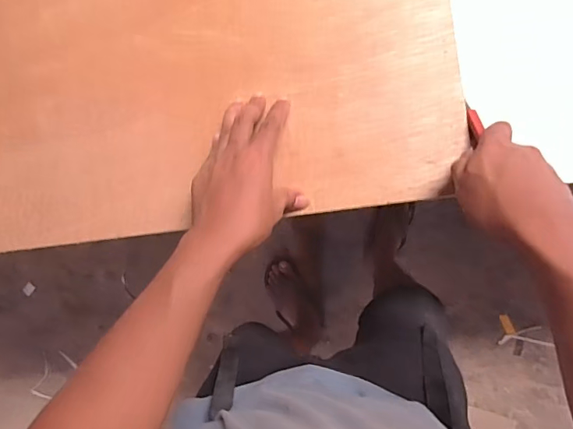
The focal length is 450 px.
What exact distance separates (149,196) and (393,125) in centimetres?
27.4

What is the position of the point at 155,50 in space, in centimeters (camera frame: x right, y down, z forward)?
(-14.9, -18.5, 48.6)

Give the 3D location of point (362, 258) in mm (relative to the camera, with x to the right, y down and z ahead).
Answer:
(200, 115, 1282)

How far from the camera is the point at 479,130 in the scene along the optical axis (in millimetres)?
451

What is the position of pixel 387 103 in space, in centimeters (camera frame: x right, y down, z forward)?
(10.0, -11.5, 46.7)

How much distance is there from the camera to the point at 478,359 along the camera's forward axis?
137.7cm

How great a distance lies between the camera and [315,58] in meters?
0.471

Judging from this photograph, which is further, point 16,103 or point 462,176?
point 16,103

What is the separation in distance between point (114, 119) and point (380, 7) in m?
0.310

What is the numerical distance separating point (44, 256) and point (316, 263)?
0.860 metres

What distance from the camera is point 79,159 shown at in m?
0.499

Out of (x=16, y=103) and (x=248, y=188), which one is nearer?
(x=248, y=188)

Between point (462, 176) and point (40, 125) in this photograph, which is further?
point (40, 125)

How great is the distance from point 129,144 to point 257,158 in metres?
0.173

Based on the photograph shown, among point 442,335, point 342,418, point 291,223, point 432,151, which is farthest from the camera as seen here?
point 291,223

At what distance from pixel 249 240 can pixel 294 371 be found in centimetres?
25.4

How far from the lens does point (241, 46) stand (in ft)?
1.565

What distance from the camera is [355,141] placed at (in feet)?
1.561

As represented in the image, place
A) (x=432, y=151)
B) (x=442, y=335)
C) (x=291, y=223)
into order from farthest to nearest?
1. (x=291, y=223)
2. (x=442, y=335)
3. (x=432, y=151)

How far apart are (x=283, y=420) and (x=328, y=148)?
26.1 cm

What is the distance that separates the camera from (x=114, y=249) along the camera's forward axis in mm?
1388

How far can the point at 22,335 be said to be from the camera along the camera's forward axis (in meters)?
1.488

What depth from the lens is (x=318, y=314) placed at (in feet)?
4.262
